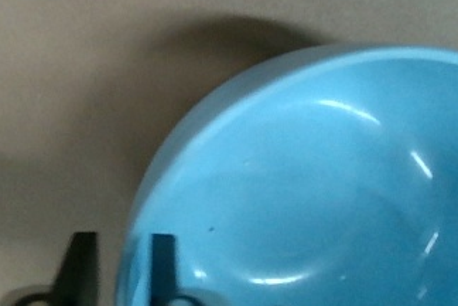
How far apart are the jaw tips and the blue bowl @ column 389, row 194?
a) 0.9 inches
b) 2.3 inches
c) 3.7 inches
d) 1.5 inches
Answer:
c) 3.7 inches
